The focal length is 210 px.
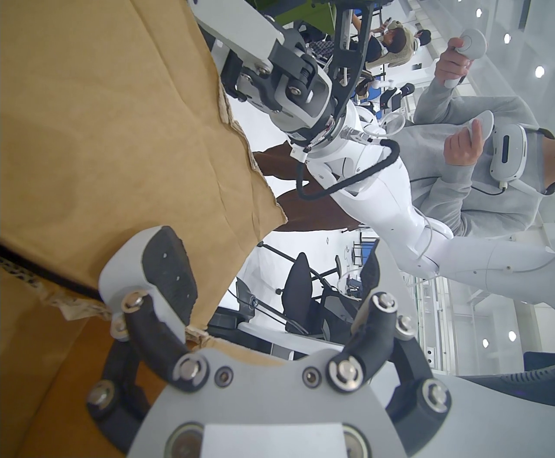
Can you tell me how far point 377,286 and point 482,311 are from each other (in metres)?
4.906

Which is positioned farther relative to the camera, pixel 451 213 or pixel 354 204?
pixel 451 213

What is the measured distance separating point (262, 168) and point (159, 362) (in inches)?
34.27

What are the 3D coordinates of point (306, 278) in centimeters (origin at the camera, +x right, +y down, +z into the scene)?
(25.4, 33.0, 142.9)

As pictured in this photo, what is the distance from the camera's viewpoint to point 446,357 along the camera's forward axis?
3.266 m

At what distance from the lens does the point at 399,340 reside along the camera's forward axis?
0.074 metres

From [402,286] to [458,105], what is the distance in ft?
2.763

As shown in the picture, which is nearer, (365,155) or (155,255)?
(155,255)

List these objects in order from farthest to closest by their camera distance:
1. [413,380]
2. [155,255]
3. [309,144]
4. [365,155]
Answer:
[365,155] > [309,144] > [155,255] > [413,380]

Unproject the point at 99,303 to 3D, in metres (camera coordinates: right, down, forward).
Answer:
(-0.082, 0.035, 0.095)

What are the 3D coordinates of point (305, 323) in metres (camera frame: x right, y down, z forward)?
(0.254, 0.668, 1.484)

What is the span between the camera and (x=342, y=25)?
0.556 ft

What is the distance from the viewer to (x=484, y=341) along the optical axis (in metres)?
3.033

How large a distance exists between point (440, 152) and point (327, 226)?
1.276 ft

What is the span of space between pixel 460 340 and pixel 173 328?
4.910m

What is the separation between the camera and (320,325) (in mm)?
1418

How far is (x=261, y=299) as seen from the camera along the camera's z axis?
65.23 inches

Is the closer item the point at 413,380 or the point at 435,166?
the point at 413,380

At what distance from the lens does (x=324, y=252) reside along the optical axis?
3143 millimetres

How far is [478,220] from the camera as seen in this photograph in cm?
60.2

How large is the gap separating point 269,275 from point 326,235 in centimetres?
180.6

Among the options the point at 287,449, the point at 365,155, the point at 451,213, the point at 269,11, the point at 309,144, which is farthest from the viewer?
the point at 269,11

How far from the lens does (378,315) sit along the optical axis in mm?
76
